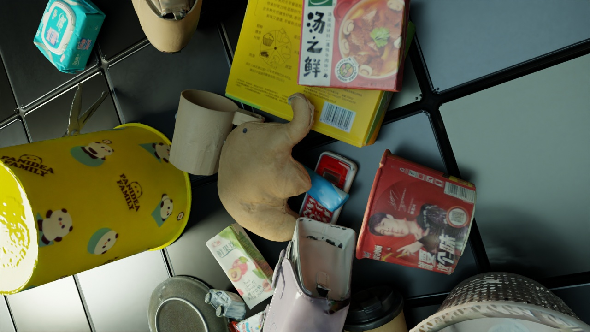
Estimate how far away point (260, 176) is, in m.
0.517
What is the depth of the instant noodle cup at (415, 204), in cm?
49.6
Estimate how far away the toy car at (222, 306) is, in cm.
66.1
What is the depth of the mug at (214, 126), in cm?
62.5
